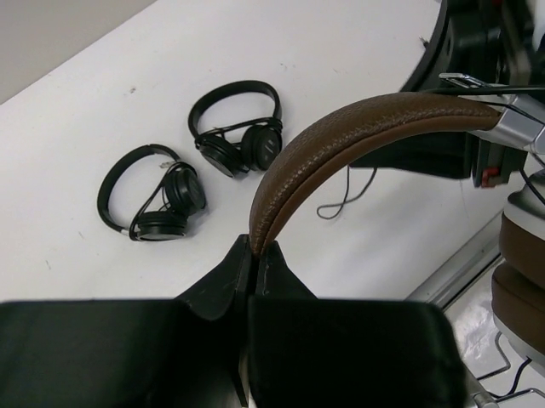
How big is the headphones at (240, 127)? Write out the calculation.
Real size: about 13.0 cm
Opposite edges: (194, 136), (280, 120)
Apparent size = sqrt((280 - 194)^2 + (136 - 120)^2) = 87 px
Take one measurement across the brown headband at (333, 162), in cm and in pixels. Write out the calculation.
Real size: about 7.7 cm
Opposite edges: (251, 208), (455, 96)
Apparent size = sqrt((455 - 251)^2 + (208 - 96)^2) = 233 px
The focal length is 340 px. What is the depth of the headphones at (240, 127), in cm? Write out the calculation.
Distance from the camera = focal length * real size / apparent size = 340 * 13.0 / 87 = 50.8 cm
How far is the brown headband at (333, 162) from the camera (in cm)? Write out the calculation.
Distance from the camera = focal length * real size / apparent size = 340 * 7.7 / 233 = 11.2 cm
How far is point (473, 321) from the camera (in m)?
0.43
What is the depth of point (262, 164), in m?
0.48
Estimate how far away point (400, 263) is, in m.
0.47
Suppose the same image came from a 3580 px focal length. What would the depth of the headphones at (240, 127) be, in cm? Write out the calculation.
Distance from the camera = focal length * real size / apparent size = 3580 * 13.0 / 87 = 534.9 cm
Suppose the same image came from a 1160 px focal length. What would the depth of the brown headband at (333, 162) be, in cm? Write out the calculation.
Distance from the camera = focal length * real size / apparent size = 1160 * 7.7 / 233 = 38.3 cm
